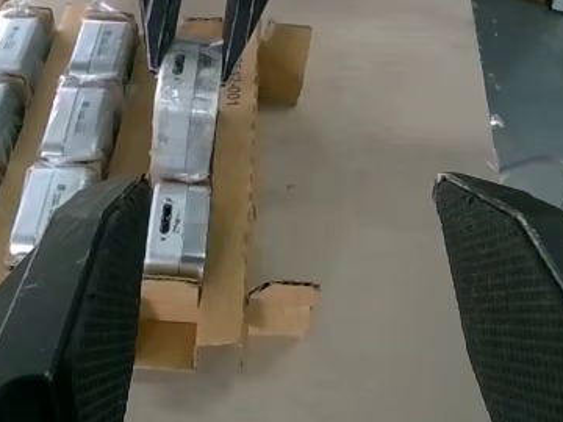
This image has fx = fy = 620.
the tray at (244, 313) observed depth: 0.225m.
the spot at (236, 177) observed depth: 0.253m.
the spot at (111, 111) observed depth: 0.258m.
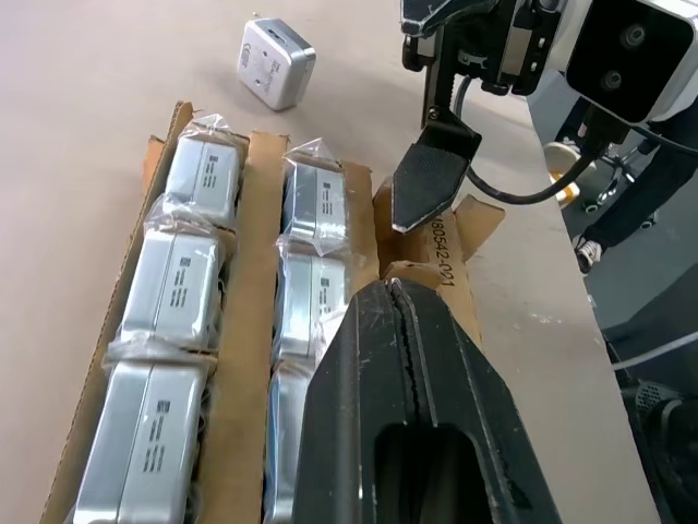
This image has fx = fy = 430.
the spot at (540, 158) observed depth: 0.357m.
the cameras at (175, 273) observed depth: 0.133m.
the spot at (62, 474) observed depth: 0.103m.
